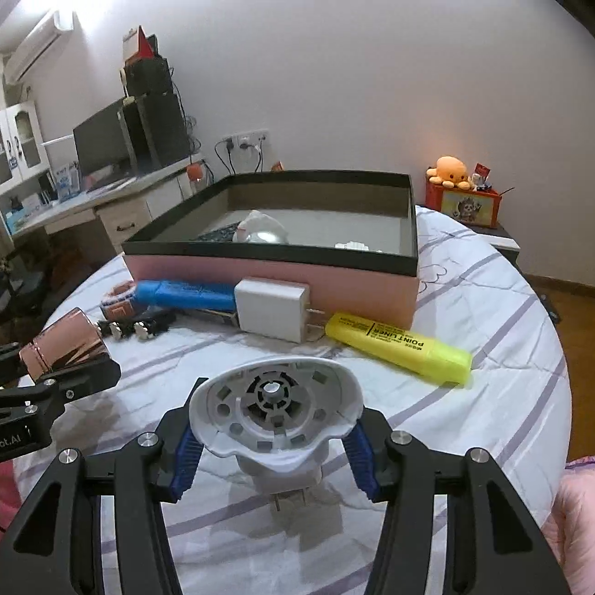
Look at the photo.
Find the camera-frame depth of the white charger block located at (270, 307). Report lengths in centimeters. 19.2 cm, roughly.
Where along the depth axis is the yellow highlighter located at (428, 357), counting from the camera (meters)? It's about 0.149 m away.
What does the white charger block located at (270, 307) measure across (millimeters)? It's about 51 mm across.
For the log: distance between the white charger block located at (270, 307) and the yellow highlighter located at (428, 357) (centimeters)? Roughly 10.8 cm.
